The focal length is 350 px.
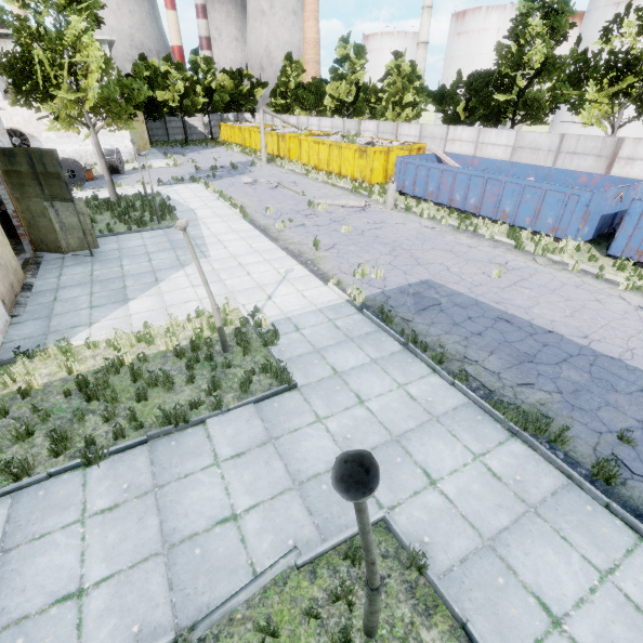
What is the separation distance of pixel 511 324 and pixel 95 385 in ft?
34.0

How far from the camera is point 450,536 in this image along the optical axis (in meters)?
5.05

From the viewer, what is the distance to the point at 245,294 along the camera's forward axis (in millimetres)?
11009

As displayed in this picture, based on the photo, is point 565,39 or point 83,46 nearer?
point 83,46

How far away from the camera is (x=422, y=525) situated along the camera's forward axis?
516 centimetres

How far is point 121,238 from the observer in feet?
50.4

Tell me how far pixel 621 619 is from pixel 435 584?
2.16 meters

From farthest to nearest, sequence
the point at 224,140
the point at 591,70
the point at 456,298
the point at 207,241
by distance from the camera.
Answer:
1. the point at 224,140
2. the point at 591,70
3. the point at 207,241
4. the point at 456,298

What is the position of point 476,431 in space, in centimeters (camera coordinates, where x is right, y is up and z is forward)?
(290, -205, 663)

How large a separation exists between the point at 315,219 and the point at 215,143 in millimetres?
39867

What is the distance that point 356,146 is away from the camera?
2487 cm

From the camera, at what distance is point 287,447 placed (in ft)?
20.4

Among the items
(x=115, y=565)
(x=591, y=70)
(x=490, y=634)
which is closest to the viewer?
(x=490, y=634)

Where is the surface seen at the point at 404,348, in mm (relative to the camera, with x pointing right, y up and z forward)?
(2065, -652, 8769)

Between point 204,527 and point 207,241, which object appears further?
point 207,241

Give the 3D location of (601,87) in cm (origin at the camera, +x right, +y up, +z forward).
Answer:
(1496, 1258, 1871)

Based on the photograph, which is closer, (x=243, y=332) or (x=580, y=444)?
(x=580, y=444)

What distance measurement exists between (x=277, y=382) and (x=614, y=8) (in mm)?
57627

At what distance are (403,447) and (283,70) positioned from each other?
58.6m

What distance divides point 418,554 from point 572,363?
249 inches

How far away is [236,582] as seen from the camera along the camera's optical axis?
4494 millimetres

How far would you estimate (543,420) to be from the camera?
688cm

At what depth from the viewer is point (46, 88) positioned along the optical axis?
15.4 meters
